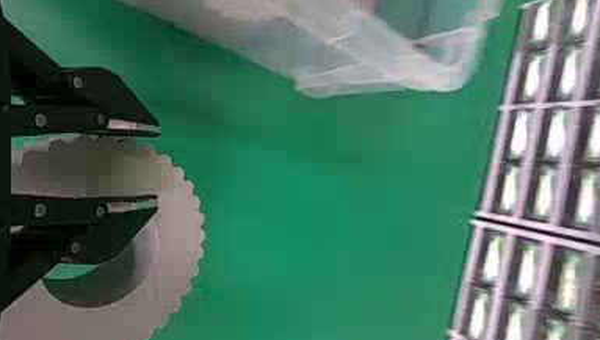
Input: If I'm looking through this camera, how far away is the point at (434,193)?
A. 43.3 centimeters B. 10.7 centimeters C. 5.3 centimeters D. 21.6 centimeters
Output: A.
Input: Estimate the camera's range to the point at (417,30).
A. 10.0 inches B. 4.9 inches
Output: A.
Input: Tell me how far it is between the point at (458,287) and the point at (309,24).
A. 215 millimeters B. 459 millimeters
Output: B.
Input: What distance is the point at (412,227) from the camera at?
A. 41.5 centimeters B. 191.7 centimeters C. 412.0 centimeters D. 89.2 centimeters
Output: A.
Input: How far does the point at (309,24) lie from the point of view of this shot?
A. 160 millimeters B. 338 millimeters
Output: A.
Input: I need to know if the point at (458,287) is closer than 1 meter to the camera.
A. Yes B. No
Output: A.
